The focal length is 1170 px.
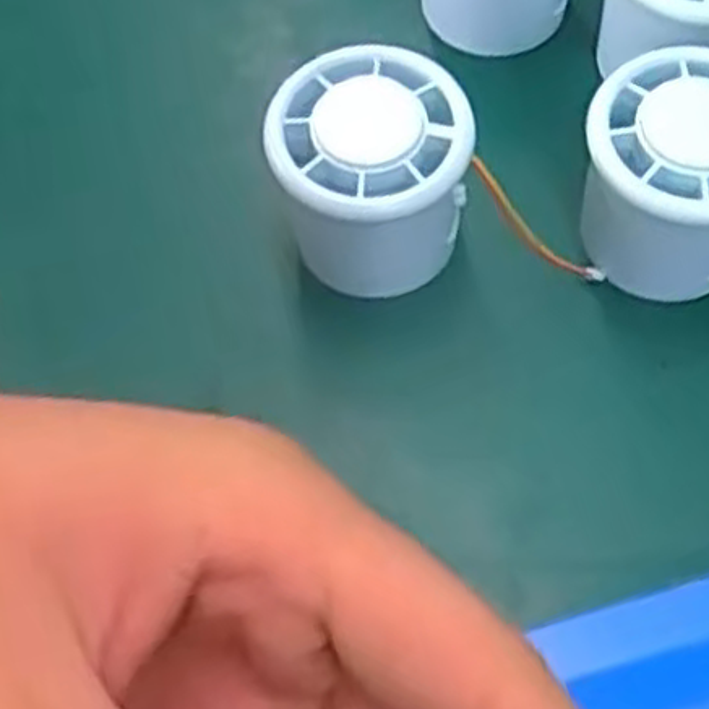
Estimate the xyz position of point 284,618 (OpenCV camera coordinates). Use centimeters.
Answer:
(-1.0, 3.8, 17.1)

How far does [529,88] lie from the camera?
0.391 m

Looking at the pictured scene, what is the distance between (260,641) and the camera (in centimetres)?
17.4

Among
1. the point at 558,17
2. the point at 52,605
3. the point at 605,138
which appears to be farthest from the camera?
the point at 558,17

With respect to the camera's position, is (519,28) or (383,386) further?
(519,28)

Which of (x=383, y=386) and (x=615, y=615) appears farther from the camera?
(x=383, y=386)

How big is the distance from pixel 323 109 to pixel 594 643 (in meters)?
0.157

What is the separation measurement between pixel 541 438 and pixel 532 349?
29mm

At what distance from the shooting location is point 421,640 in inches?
6.52

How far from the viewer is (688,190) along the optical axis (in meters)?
0.306

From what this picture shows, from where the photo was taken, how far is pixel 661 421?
341 mm

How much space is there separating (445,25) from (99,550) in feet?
0.961

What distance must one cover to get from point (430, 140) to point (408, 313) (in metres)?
0.064

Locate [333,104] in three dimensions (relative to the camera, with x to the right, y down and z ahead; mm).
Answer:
(-6, -70, 321)

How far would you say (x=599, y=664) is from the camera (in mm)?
280

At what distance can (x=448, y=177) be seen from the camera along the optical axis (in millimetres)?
313

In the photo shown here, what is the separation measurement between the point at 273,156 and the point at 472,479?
0.357ft

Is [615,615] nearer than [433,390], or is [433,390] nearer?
[615,615]

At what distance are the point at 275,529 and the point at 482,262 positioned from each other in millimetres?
209

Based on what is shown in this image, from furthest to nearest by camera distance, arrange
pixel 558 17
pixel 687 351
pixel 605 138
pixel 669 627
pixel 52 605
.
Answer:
pixel 558 17 > pixel 687 351 > pixel 605 138 > pixel 669 627 > pixel 52 605

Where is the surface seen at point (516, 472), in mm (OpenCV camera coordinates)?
(47, 34, 339)

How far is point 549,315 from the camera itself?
35.7cm

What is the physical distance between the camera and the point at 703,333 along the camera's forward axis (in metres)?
0.350
